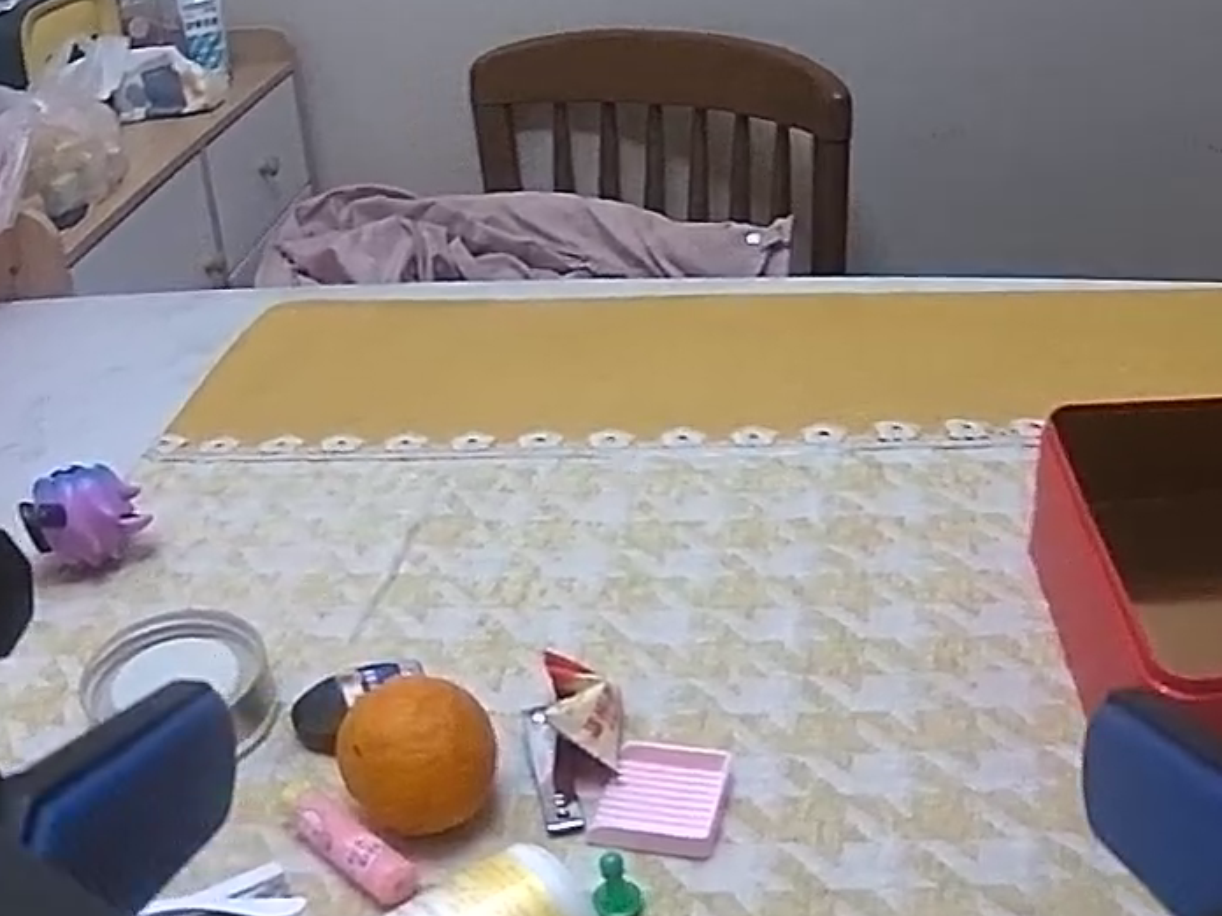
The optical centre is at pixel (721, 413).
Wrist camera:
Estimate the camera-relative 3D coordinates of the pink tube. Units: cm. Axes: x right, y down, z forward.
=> (-11.4, 14.5, 40.8)
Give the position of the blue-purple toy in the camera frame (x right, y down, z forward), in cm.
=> (-26.5, 5.4, 54.9)
